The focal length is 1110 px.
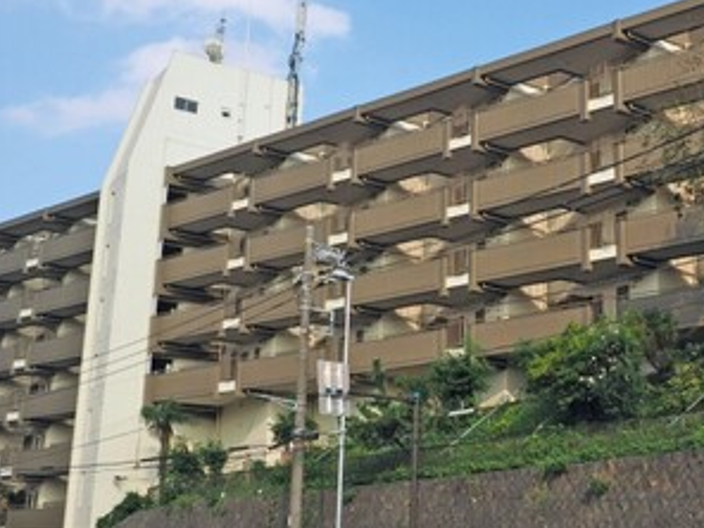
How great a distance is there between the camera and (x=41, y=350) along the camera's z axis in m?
54.0

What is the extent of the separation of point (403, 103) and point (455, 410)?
12429 millimetres

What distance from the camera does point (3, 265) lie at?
5995cm

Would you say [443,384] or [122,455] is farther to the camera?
[122,455]

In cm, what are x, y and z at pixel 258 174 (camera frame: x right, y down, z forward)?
(-391, -379, 4842)

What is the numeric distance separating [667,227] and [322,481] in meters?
13.0

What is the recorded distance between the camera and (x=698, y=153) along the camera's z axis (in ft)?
77.2

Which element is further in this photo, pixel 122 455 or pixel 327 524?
pixel 122 455

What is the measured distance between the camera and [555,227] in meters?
36.3

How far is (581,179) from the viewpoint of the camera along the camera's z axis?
33.3 m

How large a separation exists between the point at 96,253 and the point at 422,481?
26592 mm

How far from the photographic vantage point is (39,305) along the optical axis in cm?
5529

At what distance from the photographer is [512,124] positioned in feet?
117

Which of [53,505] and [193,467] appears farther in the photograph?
[53,505]

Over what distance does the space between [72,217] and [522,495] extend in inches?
1425

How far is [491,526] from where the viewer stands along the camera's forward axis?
87.3 ft

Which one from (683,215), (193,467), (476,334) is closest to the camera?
(683,215)

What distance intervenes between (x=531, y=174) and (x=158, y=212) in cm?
2072

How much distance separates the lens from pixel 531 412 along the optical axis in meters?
31.3

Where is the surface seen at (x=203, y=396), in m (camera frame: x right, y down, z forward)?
(-5.76, 5.22, 44.88)

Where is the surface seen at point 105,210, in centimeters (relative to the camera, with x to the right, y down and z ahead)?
(-1078, -236, 5136)

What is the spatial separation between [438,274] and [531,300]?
326cm

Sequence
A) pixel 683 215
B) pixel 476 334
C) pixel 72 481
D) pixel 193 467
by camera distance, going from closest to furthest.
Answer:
1. pixel 683 215
2. pixel 476 334
3. pixel 193 467
4. pixel 72 481
